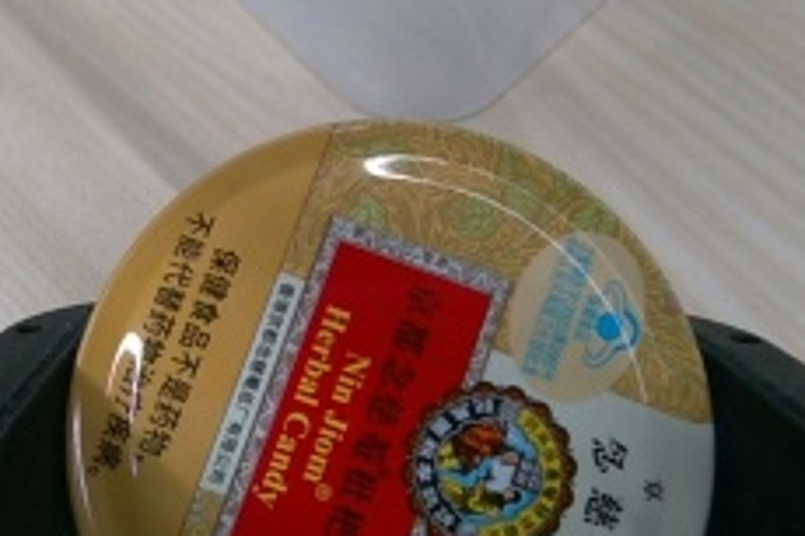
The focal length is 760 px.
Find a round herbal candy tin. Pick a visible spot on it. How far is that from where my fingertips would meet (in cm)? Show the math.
Where the fingertips would meet: at (356, 338), depth ≈ 11.2 cm
Round herbal candy tin: at (393, 460), depth ≈ 7.1 cm
Forward = object depth − fingertip depth = 7.1 − 11.2 = -4.1 cm
Right of the fingertips ≈ 0.0 cm
Down from the fingertips ≈ 0.9 cm
Distance = √(forward² + right² + down²) = √((-4.1)² + 0.0² + 0.9²) = 4.2 cm
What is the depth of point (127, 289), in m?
0.073
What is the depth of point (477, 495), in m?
0.070
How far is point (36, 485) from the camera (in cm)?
7.2
